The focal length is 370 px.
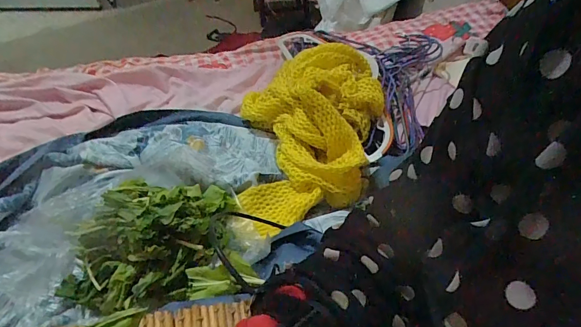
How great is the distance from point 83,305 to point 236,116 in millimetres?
361

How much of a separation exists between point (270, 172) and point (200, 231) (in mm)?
165

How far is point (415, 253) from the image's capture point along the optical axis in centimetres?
25.5

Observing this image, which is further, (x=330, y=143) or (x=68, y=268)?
(x=330, y=143)

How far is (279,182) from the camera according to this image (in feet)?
1.730

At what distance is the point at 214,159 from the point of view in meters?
0.558

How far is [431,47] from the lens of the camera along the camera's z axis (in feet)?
2.381

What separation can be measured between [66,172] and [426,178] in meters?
0.506

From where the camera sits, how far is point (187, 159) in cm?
52.1

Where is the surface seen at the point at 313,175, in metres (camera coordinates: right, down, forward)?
(0.031, 0.016, 0.497)

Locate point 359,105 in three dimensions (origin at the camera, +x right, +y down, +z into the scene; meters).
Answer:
(0.107, -0.091, 0.576)

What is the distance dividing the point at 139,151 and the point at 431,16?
31.12 inches

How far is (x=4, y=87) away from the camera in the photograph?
0.750 meters

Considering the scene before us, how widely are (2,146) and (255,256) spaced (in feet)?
1.693

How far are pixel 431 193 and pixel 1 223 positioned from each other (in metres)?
0.533

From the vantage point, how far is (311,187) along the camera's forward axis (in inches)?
19.82

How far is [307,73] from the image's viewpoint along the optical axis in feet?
1.988

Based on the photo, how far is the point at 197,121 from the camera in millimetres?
647

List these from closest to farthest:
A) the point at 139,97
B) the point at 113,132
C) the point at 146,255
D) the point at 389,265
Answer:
the point at 389,265 < the point at 146,255 < the point at 113,132 < the point at 139,97

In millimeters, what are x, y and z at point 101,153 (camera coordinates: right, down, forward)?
(-280, -15, 565)

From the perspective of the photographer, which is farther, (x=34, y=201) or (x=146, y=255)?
(x=34, y=201)

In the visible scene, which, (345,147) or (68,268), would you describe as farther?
(345,147)

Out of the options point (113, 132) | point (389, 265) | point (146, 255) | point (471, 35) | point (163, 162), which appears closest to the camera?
point (389, 265)
